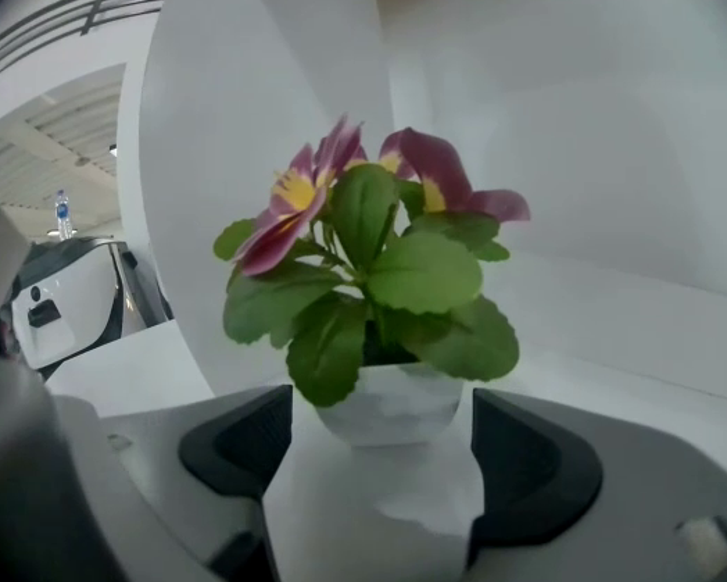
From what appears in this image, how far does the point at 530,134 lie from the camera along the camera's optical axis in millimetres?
145

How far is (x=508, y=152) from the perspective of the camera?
0.17 meters

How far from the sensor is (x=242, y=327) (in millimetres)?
63

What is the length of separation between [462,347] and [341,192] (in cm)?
6.6

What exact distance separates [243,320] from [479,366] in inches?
2.96

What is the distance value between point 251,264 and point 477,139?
0.27 m

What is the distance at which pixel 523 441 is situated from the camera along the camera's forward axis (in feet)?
0.14

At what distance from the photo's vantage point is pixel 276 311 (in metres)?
0.06

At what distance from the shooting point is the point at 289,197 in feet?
0.26

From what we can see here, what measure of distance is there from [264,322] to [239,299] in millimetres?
13

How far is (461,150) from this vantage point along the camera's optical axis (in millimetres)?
214

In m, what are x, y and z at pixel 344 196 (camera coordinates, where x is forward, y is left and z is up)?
(0.070, 0.007, 0.033)

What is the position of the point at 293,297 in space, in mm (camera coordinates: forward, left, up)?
(63, 22, -2)

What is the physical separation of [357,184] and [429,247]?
0.03 m

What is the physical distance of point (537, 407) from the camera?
5.1 centimetres

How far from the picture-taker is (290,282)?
6.6cm

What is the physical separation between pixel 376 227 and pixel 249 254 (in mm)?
46

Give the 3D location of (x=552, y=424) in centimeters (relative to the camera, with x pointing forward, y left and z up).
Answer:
(3.9, -5.2, -3.7)
